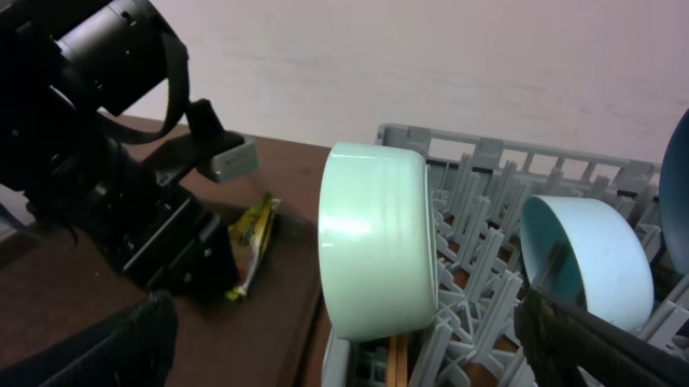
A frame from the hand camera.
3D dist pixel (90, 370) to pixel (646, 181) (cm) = 55.5
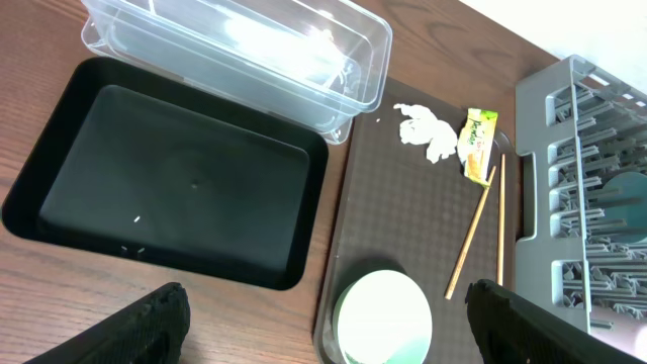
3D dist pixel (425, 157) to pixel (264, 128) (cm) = 24.4
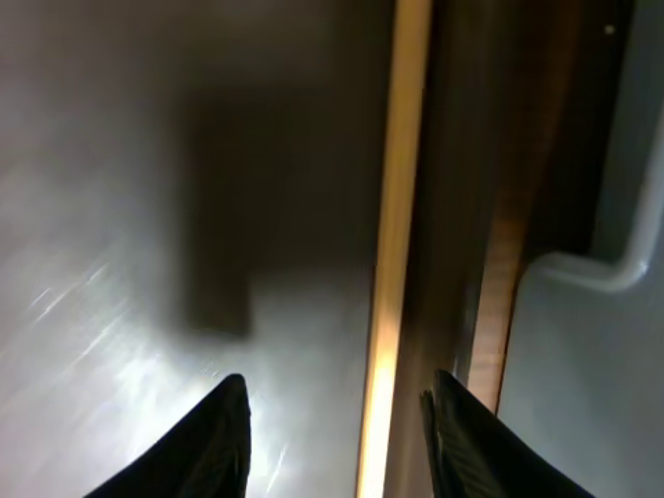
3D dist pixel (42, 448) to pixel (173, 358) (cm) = 3.8
